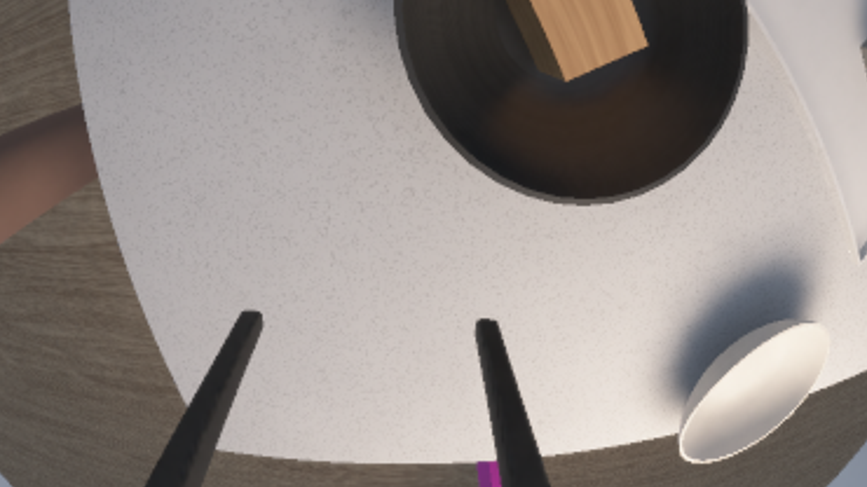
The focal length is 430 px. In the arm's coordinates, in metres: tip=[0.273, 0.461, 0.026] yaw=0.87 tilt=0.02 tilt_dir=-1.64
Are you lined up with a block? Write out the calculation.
Block: at (577, 17)
Where the gripper would land: (386, 198)
Offset right in the image ≈ 0.073 m
Offset up in the image ≈ 0.096 m
Image right, in the arm's axes = (cos(yaw), sin(yaw)) = (cos(0.87), sin(0.87)) = (0.645, 0.764)
Image up, in the arm's axes = (-sin(yaw), cos(yaw)) = (-0.764, 0.645)
Move = offset right × image right + offset up × image up = 0.073 × (0.645, 0.764) + 0.096 × (-0.764, 0.645) = (-0.026, 0.118) m
Goal = tip + move = (0.273, 0.461) + (-0.026, 0.118) = (0.247, 0.579) m
Length of the move = √((-0.026)² + 0.118²) = 0.121 m
Lined up (within 0.02 m)? 0.121 ≥ 0.02, so no
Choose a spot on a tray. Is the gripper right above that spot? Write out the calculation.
Tray: at (828, 33)
Where the gripper would land: (386, 198)
Offset right in the image ≈ 0.278 m
Offset up in the image ≈ 0.134 m
Image right, in the arm's axes = (cos(yaw), sin(yaw)) = (cos(0.87), sin(0.87)) = (0.645, 0.764)
Image up, in the arm's axes = (-sin(yaw), cos(yaw)) = (-0.764, 0.645)
Move = offset right × image right + offset up × image up = 0.278 × (0.645, 0.764) + 0.134 × (-0.764, 0.645) = (0.077, 0.299) m
Goal = tip + move = (0.273, 0.461) + (0.077, 0.299) = (0.350, 0.760) m
Length of the move = √(0.077² + 0.299²) = 0.309 m
Lined up (within 0.02 m)? 0.309 ≥ 0.02, so no
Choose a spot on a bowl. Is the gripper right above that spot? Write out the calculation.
Bowl: at (488, 57)
Where the gripper would land: (386, 198)
Offset right in the image ≈ 0.045 m
Offset up in the image ≈ 0.075 m
Image right, in the arm's axes = (cos(yaw), sin(yaw)) = (cos(0.87), sin(0.87)) = (0.645, 0.764)
Image up, in the arm's axes = (-sin(yaw), cos(yaw)) = (-0.764, 0.645)
Move = offset right × image right + offset up × image up = 0.045 × (0.645, 0.764) + 0.075 × (-0.764, 0.645) = (-0.028, 0.083) m
Goal = tip + move = (0.273, 0.461) + (-0.028, 0.083) = (0.245, 0.544) m
Length of the move = √((-0.028)² + 0.083²) = 0.088 m
Lined up (within 0.02 m)? 0.088 ≥ 0.02, so no
